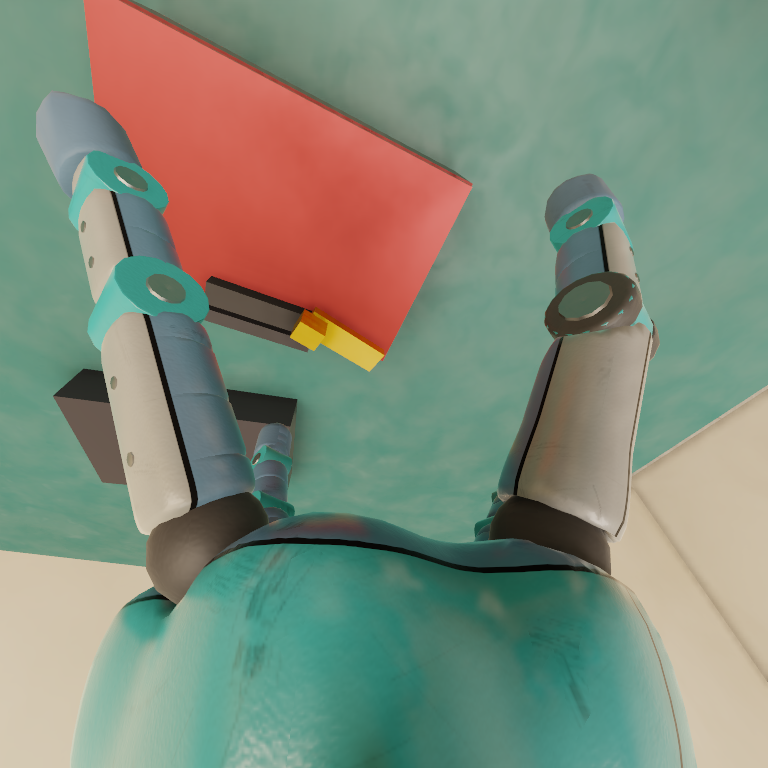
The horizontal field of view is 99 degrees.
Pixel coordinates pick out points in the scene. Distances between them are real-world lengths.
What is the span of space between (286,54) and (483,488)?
0.43 metres

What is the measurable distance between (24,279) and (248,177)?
0.21m

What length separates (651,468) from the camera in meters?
1.62

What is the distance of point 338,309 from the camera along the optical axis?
189 mm

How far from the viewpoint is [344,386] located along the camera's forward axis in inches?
11.72

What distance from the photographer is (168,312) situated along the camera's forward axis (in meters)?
0.05

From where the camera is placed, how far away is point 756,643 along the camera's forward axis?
3.776 ft

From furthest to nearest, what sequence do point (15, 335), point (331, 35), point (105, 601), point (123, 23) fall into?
1. point (105, 601)
2. point (15, 335)
3. point (331, 35)
4. point (123, 23)

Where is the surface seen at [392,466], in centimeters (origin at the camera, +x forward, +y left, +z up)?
(37.9, -1.0, -9.7)

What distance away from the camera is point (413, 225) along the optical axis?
0.16 metres

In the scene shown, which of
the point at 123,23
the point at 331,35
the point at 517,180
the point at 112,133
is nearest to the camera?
the point at 112,133

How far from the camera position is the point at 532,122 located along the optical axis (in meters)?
0.18

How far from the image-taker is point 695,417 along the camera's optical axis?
1.110ft

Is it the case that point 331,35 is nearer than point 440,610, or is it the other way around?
point 440,610

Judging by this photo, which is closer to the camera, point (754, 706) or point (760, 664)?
point (754, 706)

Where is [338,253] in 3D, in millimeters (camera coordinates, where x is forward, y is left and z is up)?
(169, 24, 68)

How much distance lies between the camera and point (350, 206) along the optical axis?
0.15 meters

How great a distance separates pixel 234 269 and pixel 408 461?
27.4 cm

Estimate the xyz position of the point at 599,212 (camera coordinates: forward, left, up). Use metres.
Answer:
(0.071, -0.047, 0.037)

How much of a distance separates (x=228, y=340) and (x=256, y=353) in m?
0.02

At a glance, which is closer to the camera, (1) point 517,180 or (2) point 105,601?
(1) point 517,180

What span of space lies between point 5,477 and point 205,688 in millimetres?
553

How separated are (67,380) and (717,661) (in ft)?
6.11
